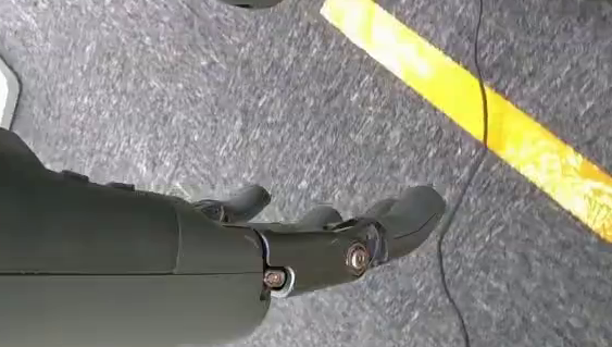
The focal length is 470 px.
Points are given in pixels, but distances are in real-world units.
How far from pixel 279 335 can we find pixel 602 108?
2.133ft

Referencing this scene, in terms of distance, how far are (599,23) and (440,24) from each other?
0.180 meters

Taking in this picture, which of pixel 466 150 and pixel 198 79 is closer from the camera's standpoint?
pixel 466 150

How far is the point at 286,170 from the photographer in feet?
2.599

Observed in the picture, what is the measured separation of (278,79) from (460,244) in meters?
0.374

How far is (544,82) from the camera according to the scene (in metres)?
0.548

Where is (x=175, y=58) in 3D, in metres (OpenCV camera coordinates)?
(-0.243, -0.216, 0.874)

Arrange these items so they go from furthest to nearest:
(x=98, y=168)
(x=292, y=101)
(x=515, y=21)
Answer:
(x=98, y=168) > (x=292, y=101) > (x=515, y=21)

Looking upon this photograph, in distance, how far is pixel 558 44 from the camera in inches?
20.89

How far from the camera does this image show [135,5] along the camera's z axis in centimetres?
90.4

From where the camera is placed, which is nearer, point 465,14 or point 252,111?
point 465,14

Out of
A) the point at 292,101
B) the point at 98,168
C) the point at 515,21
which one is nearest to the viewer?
the point at 515,21

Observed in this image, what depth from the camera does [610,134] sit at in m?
0.523

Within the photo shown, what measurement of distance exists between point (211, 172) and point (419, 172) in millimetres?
408

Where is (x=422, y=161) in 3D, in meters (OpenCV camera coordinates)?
(0.163, -0.017, 0.656)

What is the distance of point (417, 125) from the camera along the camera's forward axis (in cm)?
64.8

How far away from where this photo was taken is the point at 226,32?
31.33 inches

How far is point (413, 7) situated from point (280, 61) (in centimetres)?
23.1

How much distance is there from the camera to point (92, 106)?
1.051 metres

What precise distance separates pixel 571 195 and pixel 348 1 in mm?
389

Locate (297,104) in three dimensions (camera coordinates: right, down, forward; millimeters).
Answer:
(-14, -110, 750)

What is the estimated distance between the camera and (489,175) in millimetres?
609

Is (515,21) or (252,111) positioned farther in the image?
(252,111)
